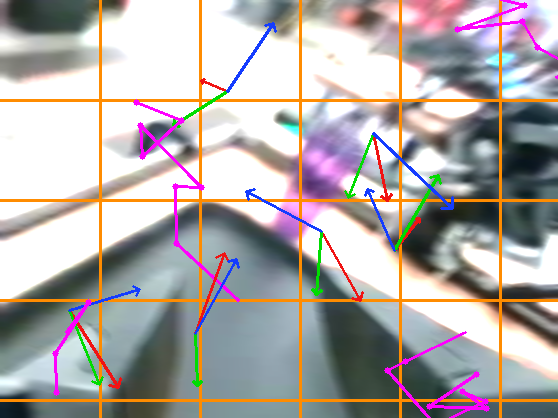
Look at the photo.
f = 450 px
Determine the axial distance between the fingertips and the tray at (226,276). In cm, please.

About 37.8 cm

